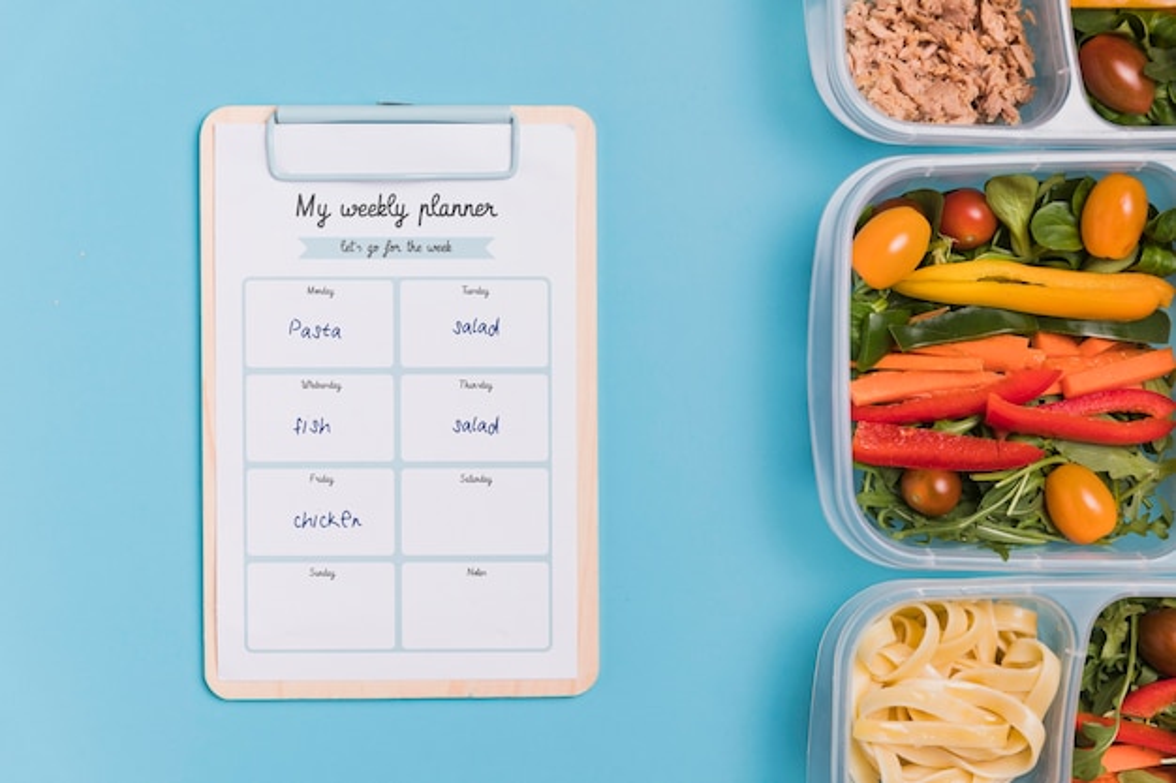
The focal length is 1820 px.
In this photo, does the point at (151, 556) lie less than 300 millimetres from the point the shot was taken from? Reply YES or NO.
NO
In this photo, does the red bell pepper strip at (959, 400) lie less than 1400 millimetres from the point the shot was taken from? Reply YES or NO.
YES
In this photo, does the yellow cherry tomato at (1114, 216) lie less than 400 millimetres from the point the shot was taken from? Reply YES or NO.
NO
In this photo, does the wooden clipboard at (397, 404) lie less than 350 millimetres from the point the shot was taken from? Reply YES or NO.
NO
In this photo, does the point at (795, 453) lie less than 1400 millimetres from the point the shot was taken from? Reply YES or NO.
YES
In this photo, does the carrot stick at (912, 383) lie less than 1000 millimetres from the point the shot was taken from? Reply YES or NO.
YES
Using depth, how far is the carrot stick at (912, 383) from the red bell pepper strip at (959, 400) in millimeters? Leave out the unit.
19
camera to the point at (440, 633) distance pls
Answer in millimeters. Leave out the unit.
734
